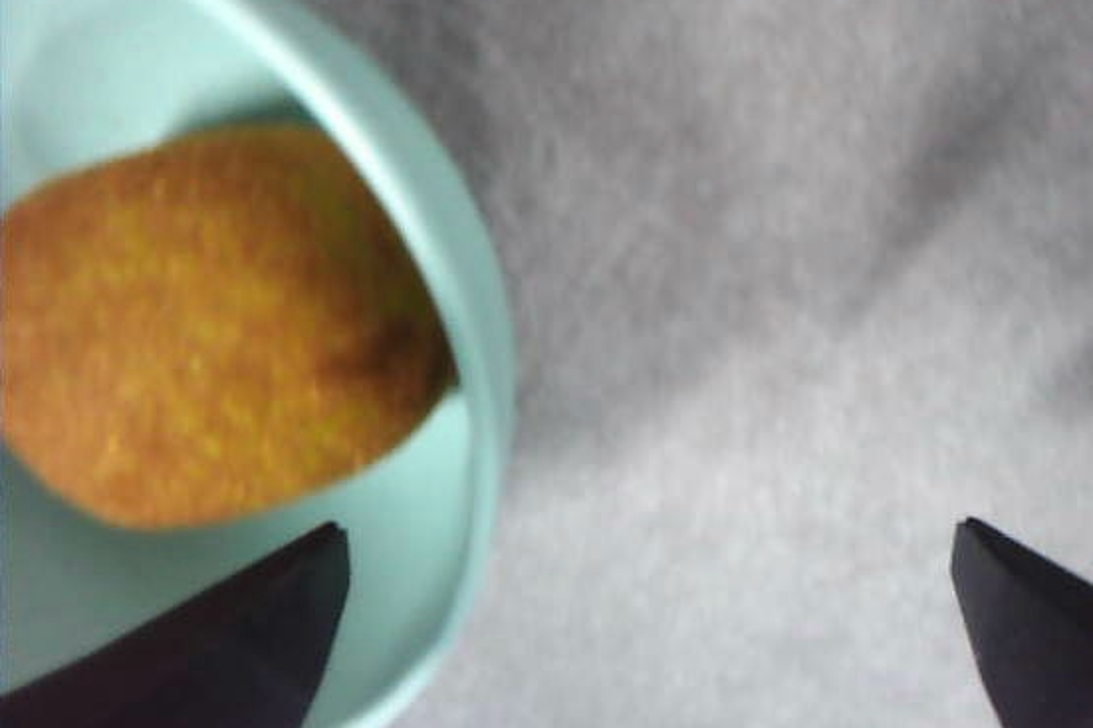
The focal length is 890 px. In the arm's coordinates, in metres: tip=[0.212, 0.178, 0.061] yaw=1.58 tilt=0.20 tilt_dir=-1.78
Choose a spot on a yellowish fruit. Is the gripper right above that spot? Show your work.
Yellowish fruit: pixel (207, 328)
Spot straight below the gripper: (695, 430)
Error right in the picture ≈ -0.057 m
Error up in the picture ≈ 0.031 m
Picture right, in the arm's axes = (cos(yaw), sin(yaw)) = (cos(1.58), sin(1.58)) = (-0.009, 1.000)
Picture up, in the arm's axes = (-sin(yaw), cos(yaw)) = (-1.000, -0.009)
Move = error right × picture right + error up × picture up = -0.057 × (-0.009, 1.000) + 0.031 × (-1.000, -0.009) = (-0.030, -0.057) m
New position = tip + move = (0.212, 0.178) + (-0.030, -0.057) = (0.182, 0.121) m
Length of the move = √((-0.030)² + (-0.057)²) = 0.064 m
Lined up (within 0.02 m)? 0.064 ≥ 0.02, so no
